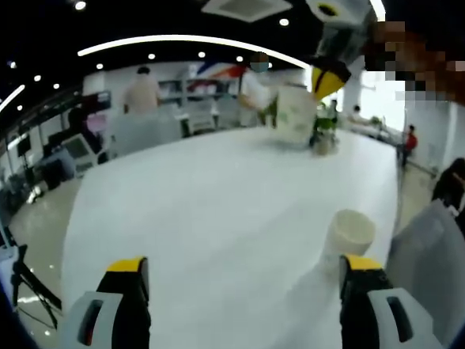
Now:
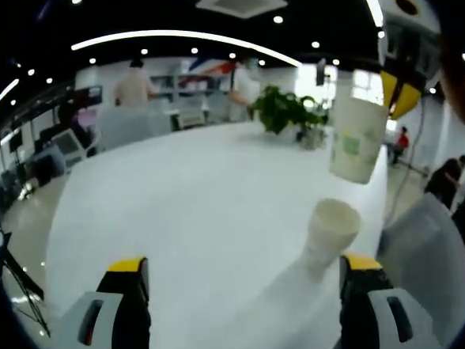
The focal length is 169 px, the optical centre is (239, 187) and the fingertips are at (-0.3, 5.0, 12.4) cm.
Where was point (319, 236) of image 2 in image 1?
[337, 244]
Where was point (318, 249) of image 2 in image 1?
[335, 256]
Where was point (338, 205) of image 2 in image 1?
[356, 216]
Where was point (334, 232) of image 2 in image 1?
[352, 241]
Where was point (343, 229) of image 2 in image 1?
[360, 239]
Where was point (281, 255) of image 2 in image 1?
[299, 263]
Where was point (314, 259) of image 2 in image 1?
[331, 266]
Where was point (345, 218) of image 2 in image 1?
[362, 229]
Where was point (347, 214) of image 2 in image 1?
[364, 225]
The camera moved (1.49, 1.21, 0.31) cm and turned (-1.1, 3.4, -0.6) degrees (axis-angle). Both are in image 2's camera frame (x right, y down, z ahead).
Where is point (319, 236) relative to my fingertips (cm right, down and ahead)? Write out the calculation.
Same point in image 1: (337, 244)
Lens distortion: too large to triangulate
Depth ~ 18.6 cm
Right of the camera ~ 10.0 cm
Down from the camera ~ 6.1 cm
From the fingertips = (right, down, depth) - fingertips = (10.0, 6.1, 18.6) - (-0.3, 5.0, 12.4) = (10.3, 1.1, 6.2) cm
Would closing now pinch that exact spot? no
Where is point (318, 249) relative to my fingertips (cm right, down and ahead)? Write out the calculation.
Same point in image 1: (335, 256)
Lens distortion: too large to triangulate
Depth ~ 19.5 cm
Right of the camera ~ 10.5 cm
Down from the camera ~ 8.3 cm
From the fingertips = (right, down, depth) - fingertips = (10.5, 8.3, 19.5) - (-0.3, 5.0, 12.4) = (10.8, 3.3, 7.1) cm
Would closing now pinch that exact spot? no
